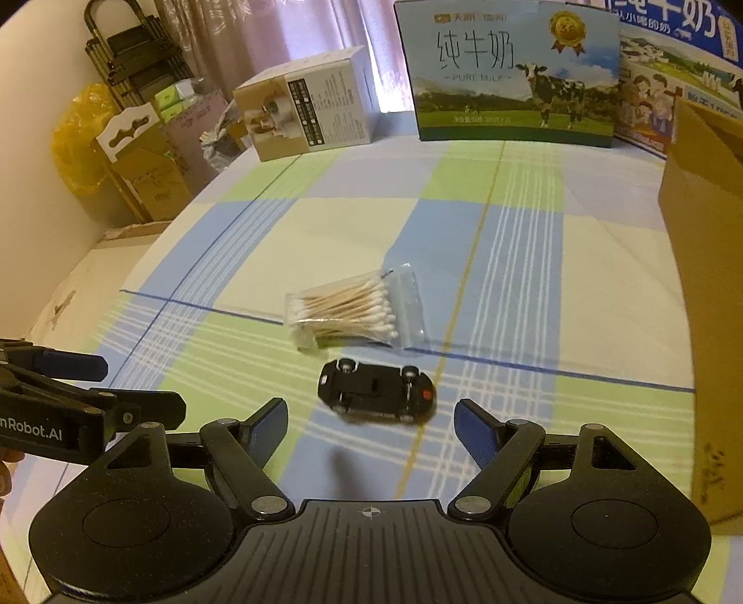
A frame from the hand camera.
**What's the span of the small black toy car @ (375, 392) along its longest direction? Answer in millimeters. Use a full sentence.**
In the real world, the longest dimension of the small black toy car @ (375, 392) is about 69 mm.

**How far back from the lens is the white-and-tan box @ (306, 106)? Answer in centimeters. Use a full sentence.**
The white-and-tan box @ (306, 106) appears at a camera distance of 41 cm.

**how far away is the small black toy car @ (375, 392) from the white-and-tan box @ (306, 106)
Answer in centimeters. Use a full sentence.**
The actual distance between the white-and-tan box @ (306, 106) and the small black toy car @ (375, 392) is close to 41 cm.

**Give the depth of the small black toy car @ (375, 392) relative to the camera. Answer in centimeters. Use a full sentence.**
The small black toy car @ (375, 392) lies at roughly 20 cm from the camera.

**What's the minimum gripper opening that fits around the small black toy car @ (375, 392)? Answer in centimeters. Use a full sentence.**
The small black toy car @ (375, 392) has a width of 3 cm.

